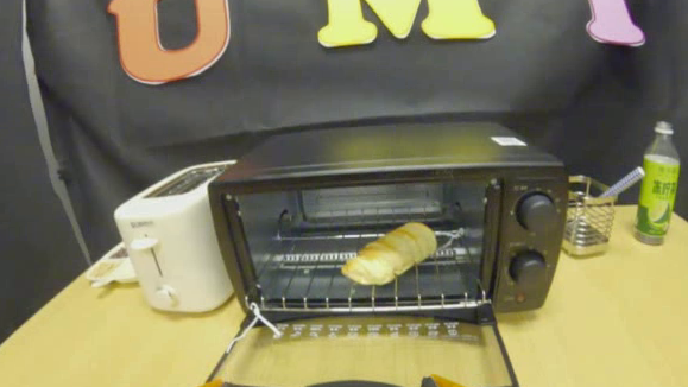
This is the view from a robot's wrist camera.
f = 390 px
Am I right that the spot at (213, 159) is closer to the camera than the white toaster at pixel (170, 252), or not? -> no
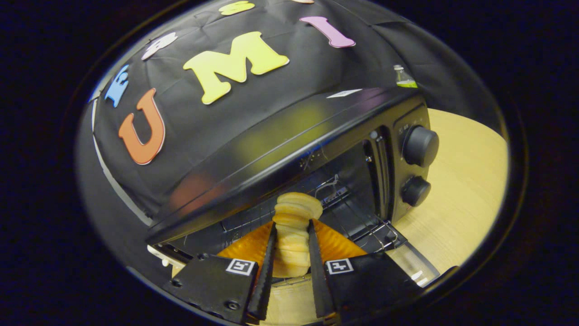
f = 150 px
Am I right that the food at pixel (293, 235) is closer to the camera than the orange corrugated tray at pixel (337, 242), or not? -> no
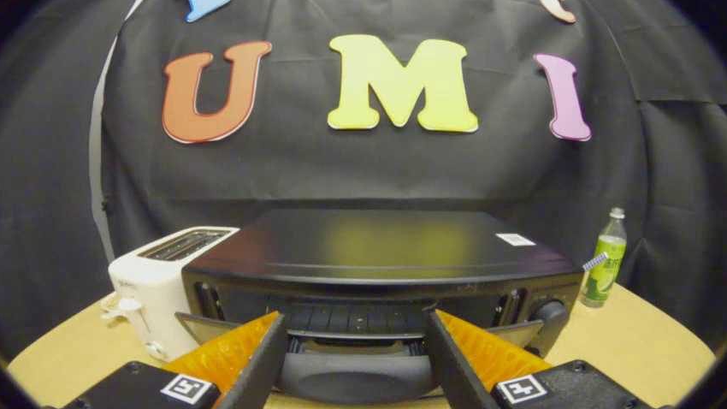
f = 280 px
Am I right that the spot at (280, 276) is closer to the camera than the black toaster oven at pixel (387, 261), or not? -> yes
